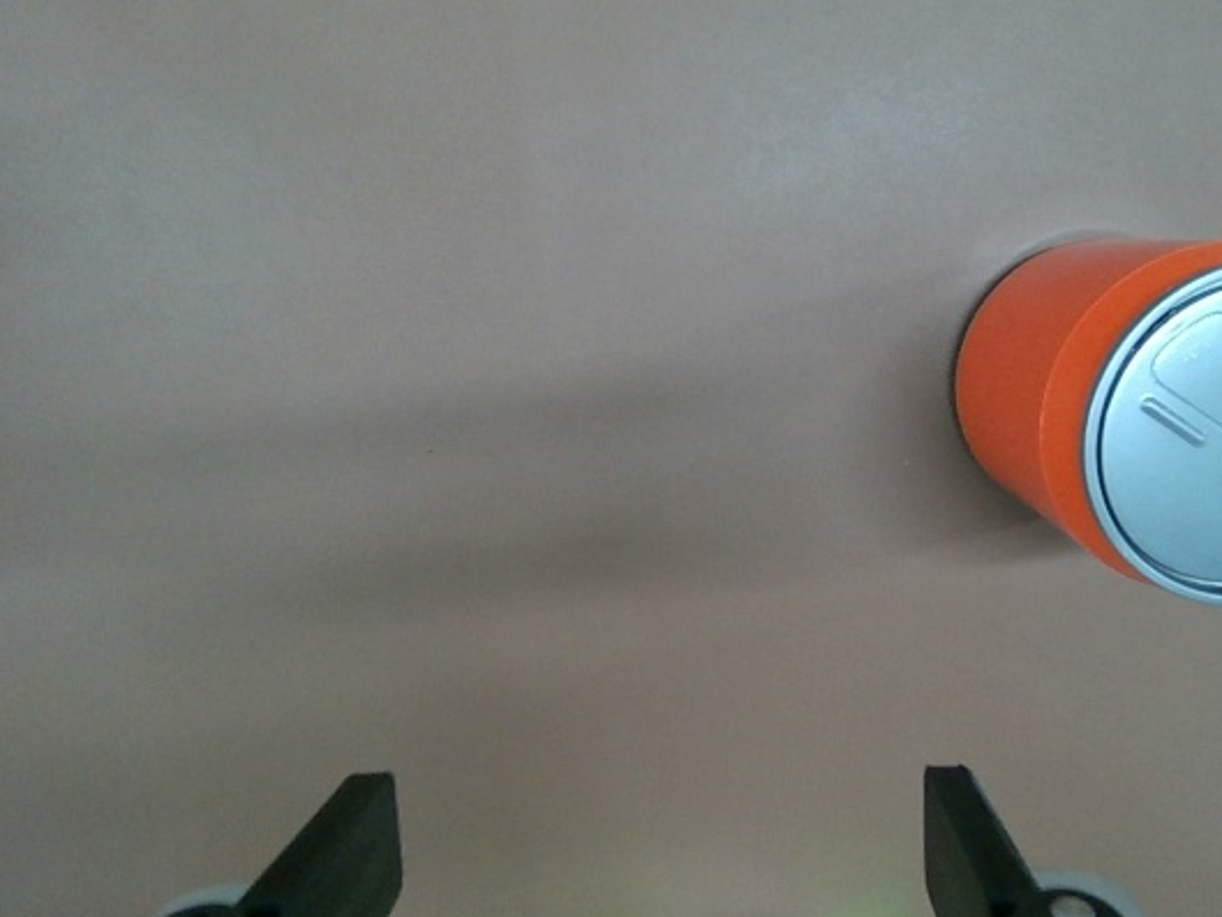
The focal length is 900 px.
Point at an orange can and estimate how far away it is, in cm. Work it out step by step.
Position in the image: (1211, 407)
Endpoints: (1196, 243), (1196, 597)
Apparent size = 597 − 243 = 354 px
Real size ≈ 16.7 cm
Depth = focal length × real size / apparent size = 900 × 16.7 / 354 = 42.5 cm
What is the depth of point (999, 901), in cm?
11.4
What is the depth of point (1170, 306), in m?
0.393
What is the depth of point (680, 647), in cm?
65.2
